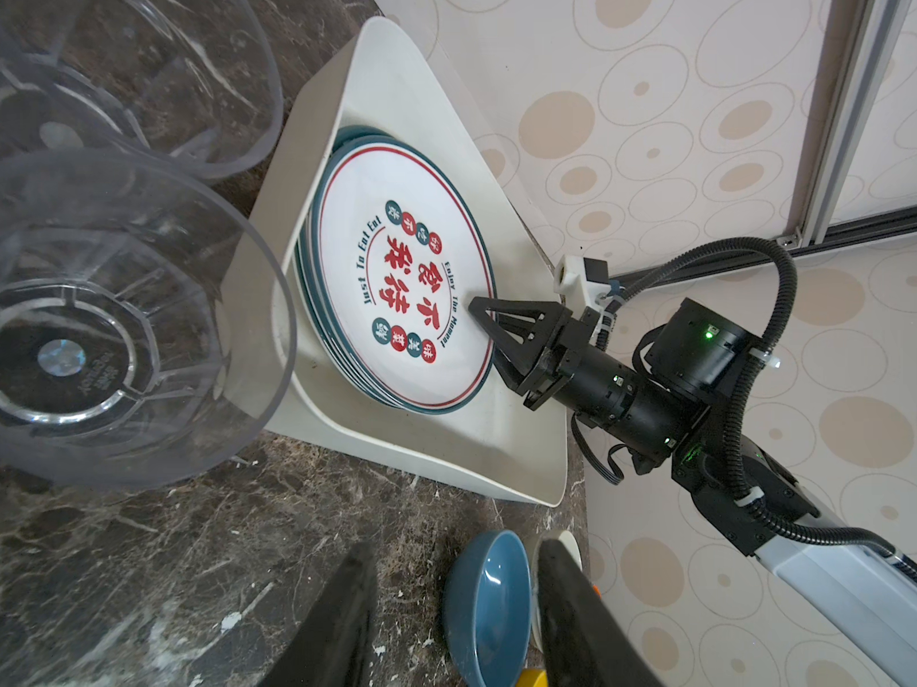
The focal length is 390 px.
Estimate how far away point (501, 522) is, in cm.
43.8
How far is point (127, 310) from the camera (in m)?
0.171
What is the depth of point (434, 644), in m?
0.313
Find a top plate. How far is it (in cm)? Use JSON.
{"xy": [400, 263], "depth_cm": 31.0}
